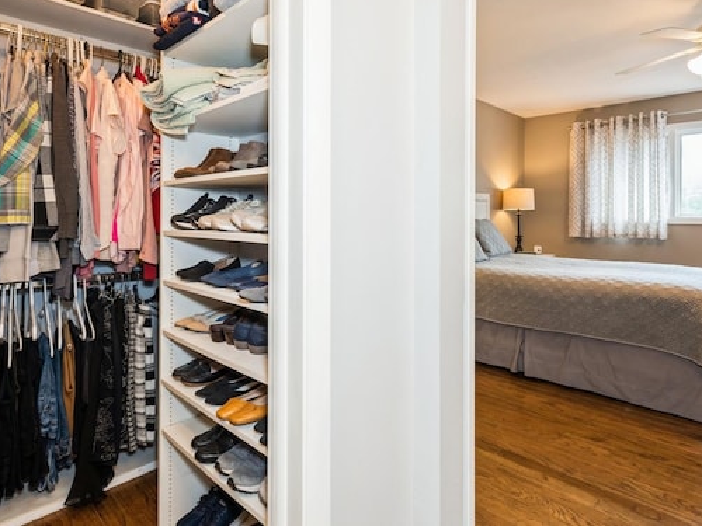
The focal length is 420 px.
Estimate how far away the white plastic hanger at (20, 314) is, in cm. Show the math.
Edges: (19, 284), (19, 350)
Physical span parallel to the image plane ≈ 22.8 cm
Span in pixels = 350 − 284 = 66 px
Depth = focal length × physical span ÷ span in pixels = 420 × 22.8 ÷ 66 = 145.1 cm
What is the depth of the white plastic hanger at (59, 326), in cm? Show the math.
Edges: (59, 297), (60, 350)
Physical span parallel to the image plane ≈ 19.4 cm
Span in pixels = √((60 − 59)² + (350 − 297)²) = 53 px
Depth = focal length × physical span ÷ span in pixels = 420 × 19.4 ÷ 53 = 153.7 cm
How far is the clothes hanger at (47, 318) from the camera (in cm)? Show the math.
Edges: (42, 279), (51, 355)
Physical span parallel to the image plane ≈ 27.4 cm
Span in pixels = √((51 − 42)² + (355 − 279)²) = 77 px
Depth = focal length × physical span ÷ span in pixels = 420 × 27.4 ÷ 77 = 149.5 cm
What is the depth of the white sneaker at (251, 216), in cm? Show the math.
Edges: (231, 216), (267, 216)
Physical span parallel to the image plane ≈ 9.6 cm
Span in pixels = 267 − 231 = 36 px
Depth = focal length × physical span ÷ span in pixels = 420 × 9.6 ÷ 36 = 112.0 cm
